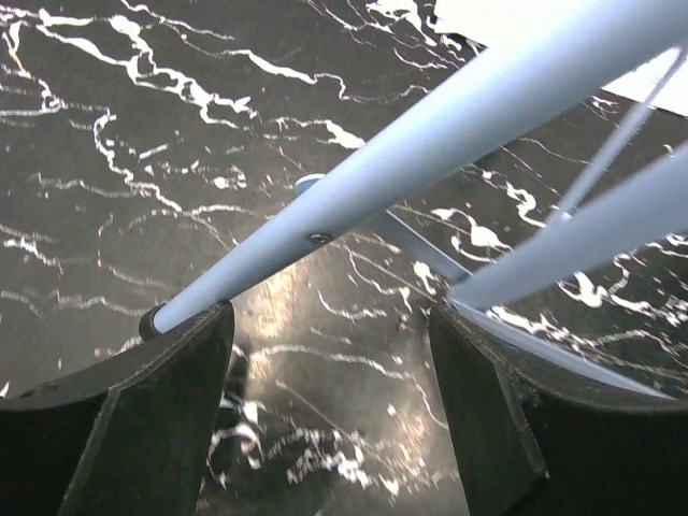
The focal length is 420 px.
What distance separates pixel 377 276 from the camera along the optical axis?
0.814ft

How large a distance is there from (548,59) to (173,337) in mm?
101

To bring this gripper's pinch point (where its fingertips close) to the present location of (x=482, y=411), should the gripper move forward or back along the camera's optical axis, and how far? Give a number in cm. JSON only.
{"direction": "back", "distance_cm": 5.5}

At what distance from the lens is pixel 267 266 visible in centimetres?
12.9

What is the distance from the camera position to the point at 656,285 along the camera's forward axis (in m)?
0.28

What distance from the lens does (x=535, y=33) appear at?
73 millimetres

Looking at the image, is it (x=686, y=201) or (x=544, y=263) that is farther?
(x=544, y=263)

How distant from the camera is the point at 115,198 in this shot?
0.24m

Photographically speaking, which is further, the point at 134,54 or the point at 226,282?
the point at 134,54

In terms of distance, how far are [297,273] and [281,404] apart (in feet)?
0.23

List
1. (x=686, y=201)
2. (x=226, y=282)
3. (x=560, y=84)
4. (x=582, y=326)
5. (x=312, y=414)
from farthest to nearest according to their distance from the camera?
(x=582, y=326) → (x=312, y=414) → (x=226, y=282) → (x=686, y=201) → (x=560, y=84)

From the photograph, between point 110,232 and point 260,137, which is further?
point 260,137

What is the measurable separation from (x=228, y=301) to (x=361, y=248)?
12.2cm

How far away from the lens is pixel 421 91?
11.63 inches

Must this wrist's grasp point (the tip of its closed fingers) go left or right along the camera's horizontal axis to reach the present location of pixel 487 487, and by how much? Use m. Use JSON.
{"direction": "right", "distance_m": 0.035}

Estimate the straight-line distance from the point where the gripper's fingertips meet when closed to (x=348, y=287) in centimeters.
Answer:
9.5

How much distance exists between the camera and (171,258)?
9.18 inches

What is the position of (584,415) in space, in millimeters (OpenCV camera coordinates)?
(34, 21, 57)

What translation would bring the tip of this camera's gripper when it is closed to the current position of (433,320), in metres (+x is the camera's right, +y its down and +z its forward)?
(0.035, 0.002, -0.006)

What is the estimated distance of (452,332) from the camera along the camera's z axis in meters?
0.12

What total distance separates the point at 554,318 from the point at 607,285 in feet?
0.16

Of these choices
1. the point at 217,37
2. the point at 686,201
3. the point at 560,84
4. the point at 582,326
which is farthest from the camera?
the point at 217,37

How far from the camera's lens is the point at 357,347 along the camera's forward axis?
23.4 centimetres

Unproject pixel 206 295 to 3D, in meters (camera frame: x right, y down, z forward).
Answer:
(-0.047, 0.012, 0.152)

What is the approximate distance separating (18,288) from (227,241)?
10.9cm

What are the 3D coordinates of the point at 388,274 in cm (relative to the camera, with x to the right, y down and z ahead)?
(3.1, 0.8, 25.0)

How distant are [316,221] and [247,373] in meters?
0.14
